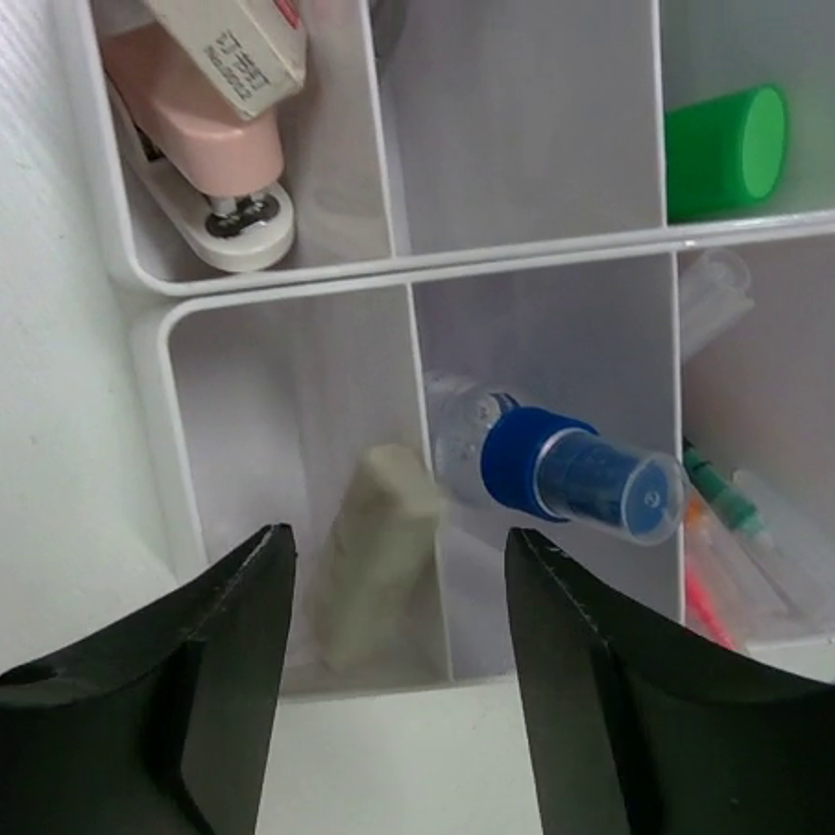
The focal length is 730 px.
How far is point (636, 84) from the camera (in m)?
0.145
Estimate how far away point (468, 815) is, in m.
0.299
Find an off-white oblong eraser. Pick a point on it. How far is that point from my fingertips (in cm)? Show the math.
Where the fingertips would meet: at (396, 542), depth ≈ 14.9 cm
Off-white oblong eraser: at (379, 545), depth ≈ 15.9 cm
Forward = object depth - fingertip depth = 15.9 - 14.9 = 1.0 cm
Right of the fingertips ≈ -0.4 cm
Down from the fingertips ≈ 0.2 cm
Straight-line distance = sqrt(forward^2 + right^2 + down^2) = sqrt(1.0^2 + (-0.4)^2 + 0.2^2) = 1.1 cm
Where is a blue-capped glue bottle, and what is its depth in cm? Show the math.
Pixel: (532, 460)
Edges: (536, 516), (560, 417)
Apparent span = sqrt((560 - 536)^2 + (516 - 417)^2) = 102 px
Physical span ≈ 2.1 cm
Depth = focal length * physical span / apparent span = 730 * 2.1 / 102 = 15.0 cm
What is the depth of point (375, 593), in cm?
16.5
